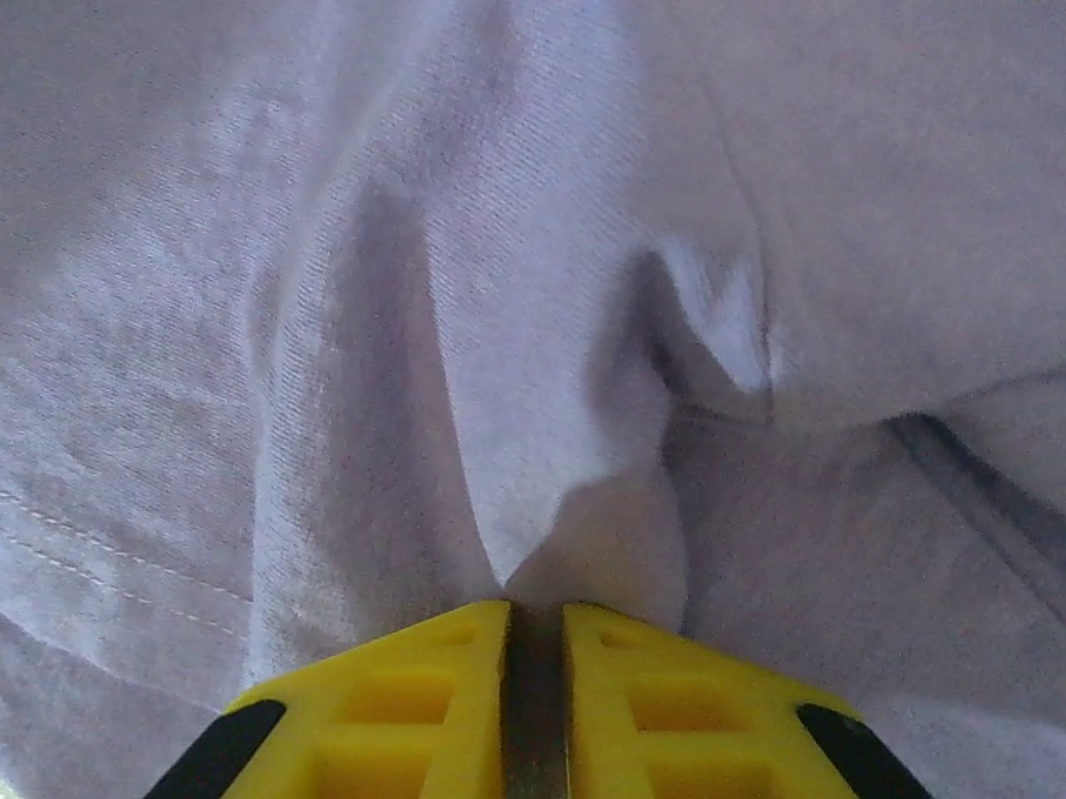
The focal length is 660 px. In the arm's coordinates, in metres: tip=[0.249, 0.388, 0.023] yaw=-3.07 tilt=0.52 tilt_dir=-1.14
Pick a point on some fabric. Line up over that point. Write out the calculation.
Fabric: pixel (375, 283)
Where the gripper would land: (539, 633)
Offset right in the image ≈ -0.022 m
Offset up in the image ≈ 0.049 m
Image right, in the arm's axes = (cos(yaw), sin(yaw)) = (cos(-3.07), sin(-3.07)) = (-0.997, -0.072)
Image up, in the arm's axes = (-sin(yaw), cos(yaw)) = (0.072, -0.997)
Move = offset right · image right + offset up · image up = -0.022 · (-0.997, -0.072) + 0.049 · (0.072, -0.997) = (0.025, -0.047) m
Goal = tip + move = (0.249, 0.388) + (0.025, -0.047) = (0.274, 0.341) m
Length of the move = √(0.025² + (-0.047)²) = 0.053 m
Lined up before the move (within 0.02 m)? 0.053 ≥ 0.02, so no
